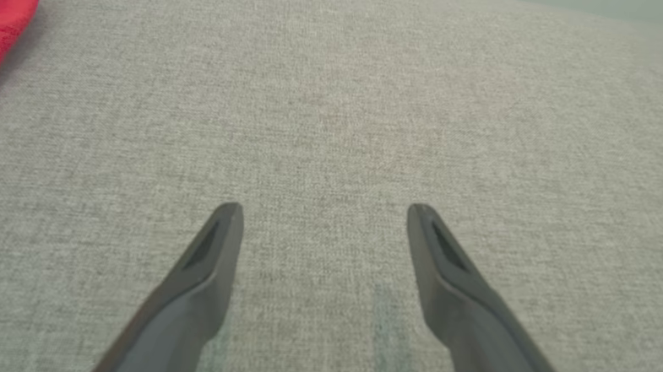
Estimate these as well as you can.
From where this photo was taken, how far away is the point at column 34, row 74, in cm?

Approx. 16.5 centimeters

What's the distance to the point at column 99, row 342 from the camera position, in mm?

Approx. 102 millimeters

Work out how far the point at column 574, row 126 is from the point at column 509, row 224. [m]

Approx. 0.082 meters

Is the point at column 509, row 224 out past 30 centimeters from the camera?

No

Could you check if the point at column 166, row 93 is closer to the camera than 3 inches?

No

